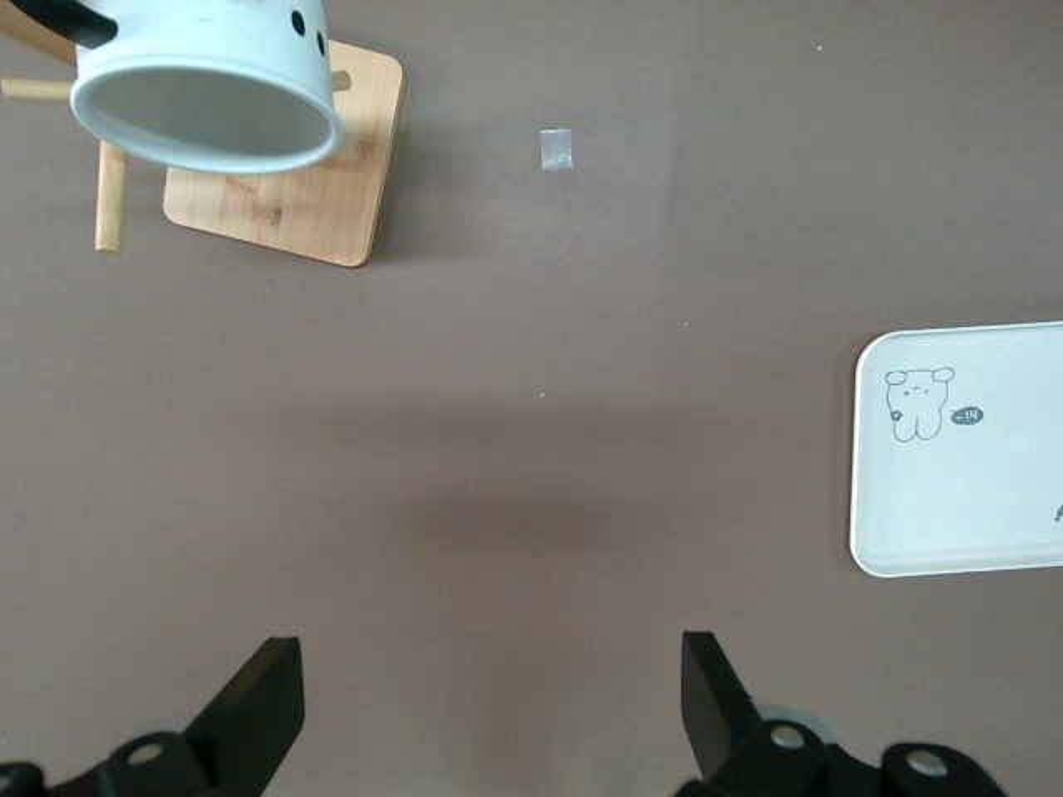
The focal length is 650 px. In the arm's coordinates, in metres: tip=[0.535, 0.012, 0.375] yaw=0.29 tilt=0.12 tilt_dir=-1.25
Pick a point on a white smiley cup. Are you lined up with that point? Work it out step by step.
White smiley cup: pixel (190, 83)
Going straight down, the gripper lands at: (522, 384)
Offset right in the picture ≈ -0.127 m
Offset up in the picture ≈ 0.170 m
Picture right, in the arm's axes = (cos(yaw), sin(yaw)) = (cos(0.29), sin(0.29)) = (0.958, 0.286)
Picture up, in the arm's axes = (-sin(yaw), cos(yaw)) = (-0.286, 0.958)
Move = offset right · picture right + offset up · picture up = -0.127 · (0.958, 0.286) + 0.170 · (-0.286, 0.958) = (-0.170, 0.127) m
Goal = tip + move = (0.535, 0.012) + (-0.170, 0.127) = (0.365, 0.139) m
Length of the move = √((-0.170)² + 0.127²) = 0.212 m
Lined up (within 0.02 m)? 0.212 ≥ 0.02, so no
